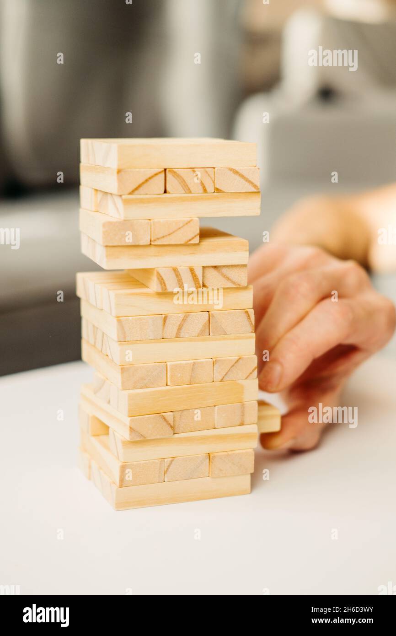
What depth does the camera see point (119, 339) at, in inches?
22.1 in.
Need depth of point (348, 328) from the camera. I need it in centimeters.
65.2 cm.
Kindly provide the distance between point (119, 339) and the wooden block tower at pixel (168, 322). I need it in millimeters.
26 mm.
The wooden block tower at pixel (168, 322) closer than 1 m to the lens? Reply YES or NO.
YES.
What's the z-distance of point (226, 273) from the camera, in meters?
0.569 m.
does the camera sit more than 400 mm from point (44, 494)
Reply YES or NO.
YES.
